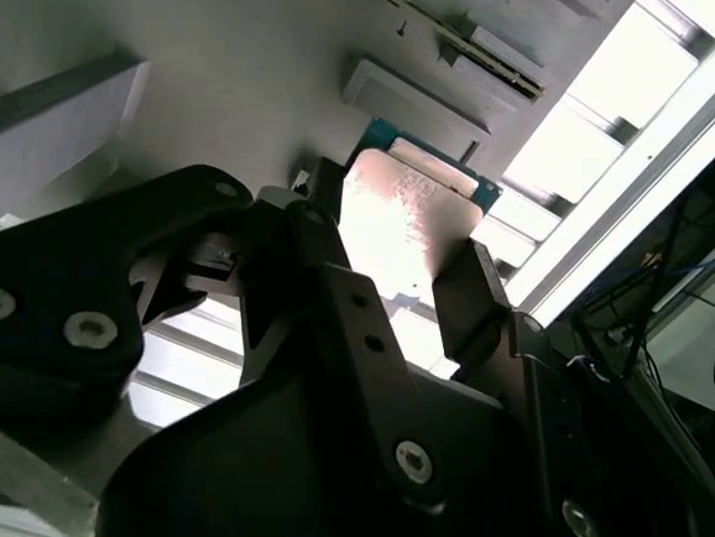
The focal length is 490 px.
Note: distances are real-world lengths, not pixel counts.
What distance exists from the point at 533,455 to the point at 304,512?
39 millimetres

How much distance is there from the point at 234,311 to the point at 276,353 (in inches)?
6.54

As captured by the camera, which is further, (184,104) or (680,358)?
(680,358)

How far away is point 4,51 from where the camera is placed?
179 mm

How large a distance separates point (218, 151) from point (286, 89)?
0.126 ft

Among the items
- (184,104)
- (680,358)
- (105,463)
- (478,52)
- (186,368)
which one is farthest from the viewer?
(680,358)

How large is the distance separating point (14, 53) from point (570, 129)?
0.716ft

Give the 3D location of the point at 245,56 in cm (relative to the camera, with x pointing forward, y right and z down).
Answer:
(17.9, -4.1, -7.9)

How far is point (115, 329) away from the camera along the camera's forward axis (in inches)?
2.68

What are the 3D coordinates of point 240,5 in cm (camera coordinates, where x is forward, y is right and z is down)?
(16.9, -4.1, -9.3)

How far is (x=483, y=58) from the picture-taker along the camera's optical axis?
15.5 cm

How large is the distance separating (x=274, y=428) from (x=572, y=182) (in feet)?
0.617

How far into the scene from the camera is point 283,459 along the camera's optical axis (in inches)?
2.60

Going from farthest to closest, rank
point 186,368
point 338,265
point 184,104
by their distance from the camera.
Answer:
point 186,368 → point 184,104 → point 338,265

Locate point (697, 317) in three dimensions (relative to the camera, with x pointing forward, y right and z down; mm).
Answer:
(1138, 801, 115)

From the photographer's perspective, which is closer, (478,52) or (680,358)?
(478,52)

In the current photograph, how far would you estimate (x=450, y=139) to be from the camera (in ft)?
0.598

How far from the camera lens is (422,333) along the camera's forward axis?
0.262 metres

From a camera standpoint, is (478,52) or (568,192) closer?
(478,52)

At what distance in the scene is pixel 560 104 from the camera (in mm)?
193

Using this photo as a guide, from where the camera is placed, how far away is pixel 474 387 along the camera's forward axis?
0.116 meters

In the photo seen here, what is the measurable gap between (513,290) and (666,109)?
0.102m

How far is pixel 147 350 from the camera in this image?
0.268m
